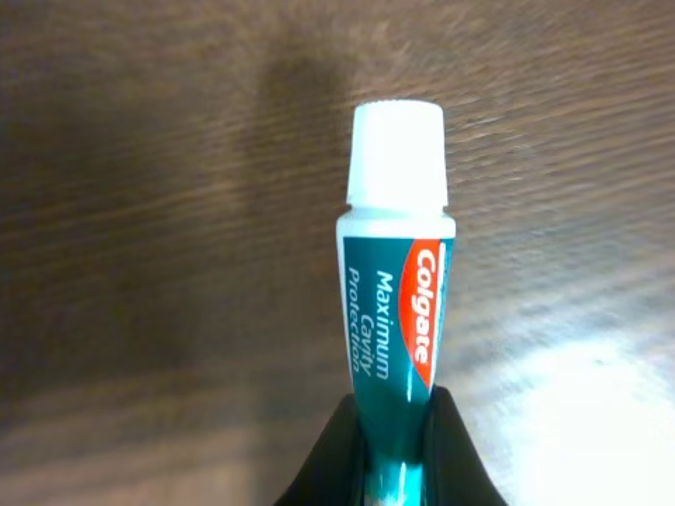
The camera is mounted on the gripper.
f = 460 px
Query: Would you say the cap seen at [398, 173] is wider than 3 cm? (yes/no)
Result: no
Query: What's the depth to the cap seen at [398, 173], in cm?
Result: 7.2
